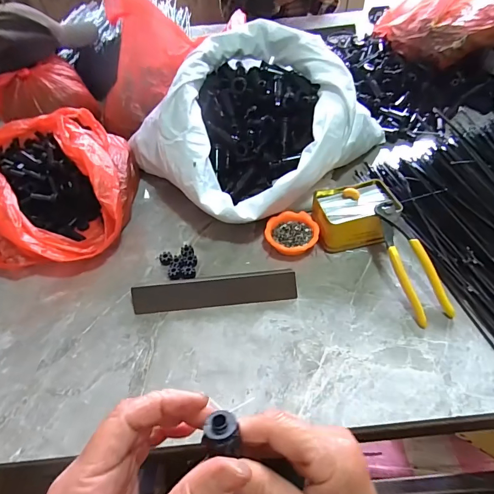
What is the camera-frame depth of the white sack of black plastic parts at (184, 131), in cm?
61.6
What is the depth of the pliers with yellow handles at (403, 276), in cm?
47.1
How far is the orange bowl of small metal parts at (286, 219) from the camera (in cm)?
54.0
